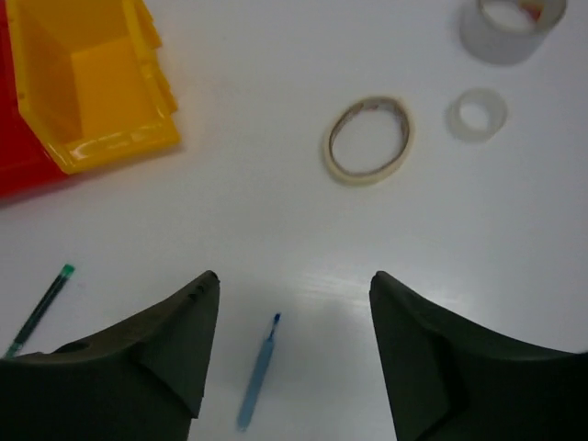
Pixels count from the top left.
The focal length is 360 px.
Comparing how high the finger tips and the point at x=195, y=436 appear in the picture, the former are higher.
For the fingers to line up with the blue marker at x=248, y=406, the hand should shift 4.2 cm left.
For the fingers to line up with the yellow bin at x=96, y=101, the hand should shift 22.3 cm left.
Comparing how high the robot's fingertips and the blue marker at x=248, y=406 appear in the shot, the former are higher.
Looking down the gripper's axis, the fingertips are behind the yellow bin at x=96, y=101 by 29.2 cm.
